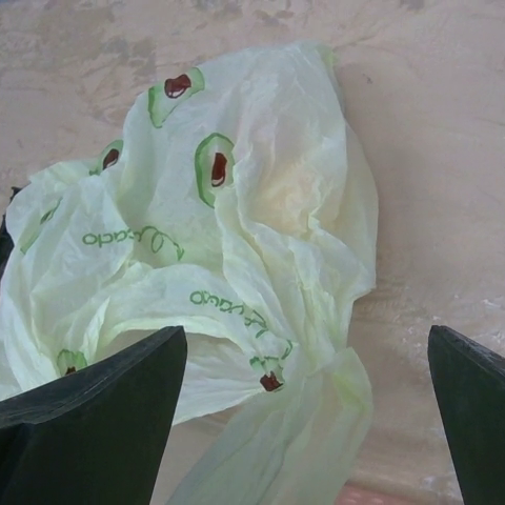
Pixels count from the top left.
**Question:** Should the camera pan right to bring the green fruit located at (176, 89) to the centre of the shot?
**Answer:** No

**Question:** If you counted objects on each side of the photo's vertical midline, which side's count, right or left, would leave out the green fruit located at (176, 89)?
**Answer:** Right

